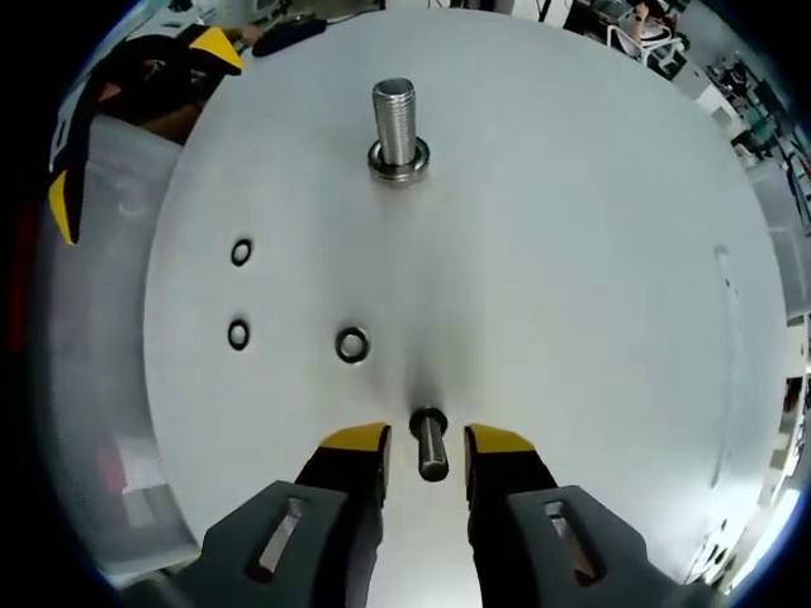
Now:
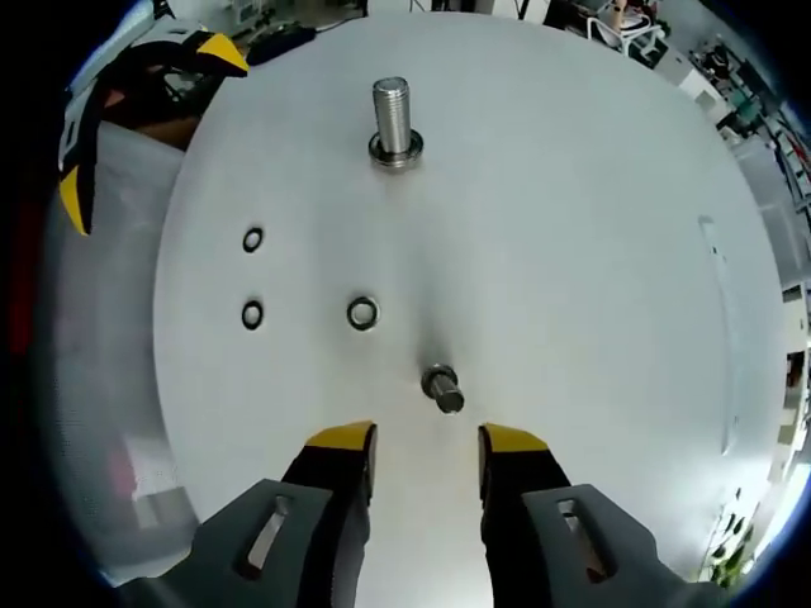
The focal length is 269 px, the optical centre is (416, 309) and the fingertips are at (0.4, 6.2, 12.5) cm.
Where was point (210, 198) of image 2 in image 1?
[203, 201]
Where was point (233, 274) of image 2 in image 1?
[221, 288]
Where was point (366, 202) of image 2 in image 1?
[363, 218]
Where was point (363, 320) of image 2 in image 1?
[353, 352]
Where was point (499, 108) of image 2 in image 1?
[514, 116]
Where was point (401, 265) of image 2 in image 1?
[397, 291]
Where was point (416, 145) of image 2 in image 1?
[421, 155]
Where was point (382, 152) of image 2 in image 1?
[383, 164]
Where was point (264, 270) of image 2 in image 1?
[252, 286]
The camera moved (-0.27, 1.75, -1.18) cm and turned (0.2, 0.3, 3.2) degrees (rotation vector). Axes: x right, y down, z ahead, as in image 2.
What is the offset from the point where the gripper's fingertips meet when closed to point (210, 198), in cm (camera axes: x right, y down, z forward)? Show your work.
Same point in image 1: (203, 201)
Lens distortion: too large to triangulate
Depth ≈ 16.5 cm
Right of the camera ≈ -17.6 cm
Down from the camera ≈ -9.5 cm
Offset = (right, down, depth) - fingertips = (-17.6, -9.5, 16.5) - (0.4, 6.2, 12.5) = (-18.0, -15.7, 4.0) cm
Between the fingers? no
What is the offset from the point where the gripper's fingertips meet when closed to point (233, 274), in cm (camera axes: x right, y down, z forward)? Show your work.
Same point in image 1: (221, 288)
Lens distortion: too large to triangulate
Depth ≈ 15.3 cm
Right of the camera ≈ -12.6 cm
Down from the camera ≈ -2.4 cm
Offset = (right, down, depth) - fingertips = (-12.6, -2.4, 15.3) - (0.4, 6.2, 12.5) = (-13.0, -8.6, 2.8) cm
Between the fingers? no
